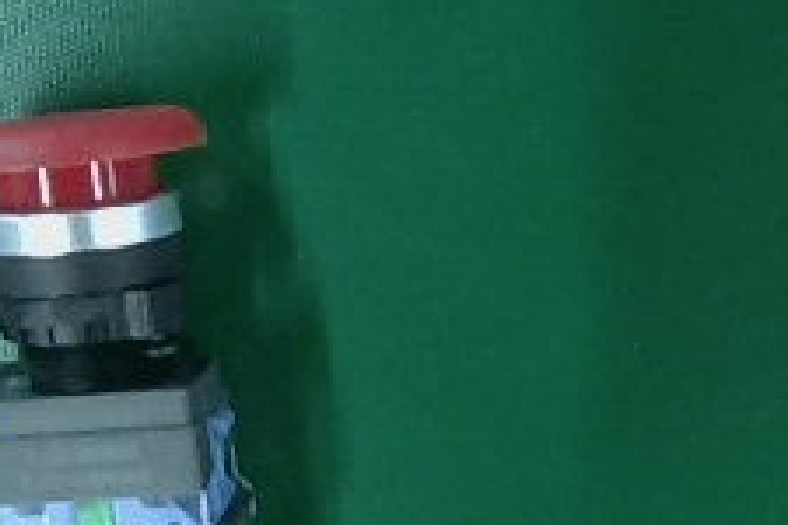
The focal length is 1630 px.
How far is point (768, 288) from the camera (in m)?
0.250
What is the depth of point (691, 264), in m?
0.251
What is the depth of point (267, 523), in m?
0.260
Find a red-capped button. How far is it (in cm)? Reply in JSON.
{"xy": [78, 159], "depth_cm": 23.7}
